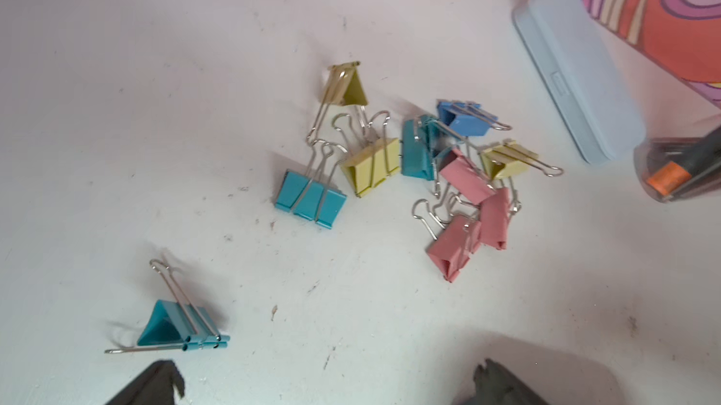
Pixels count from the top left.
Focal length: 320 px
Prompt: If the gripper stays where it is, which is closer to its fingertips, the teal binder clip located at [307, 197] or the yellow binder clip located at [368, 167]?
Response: teal binder clip

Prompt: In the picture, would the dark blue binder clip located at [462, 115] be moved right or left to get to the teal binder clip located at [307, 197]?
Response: left

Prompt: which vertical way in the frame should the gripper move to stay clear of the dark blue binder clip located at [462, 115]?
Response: down

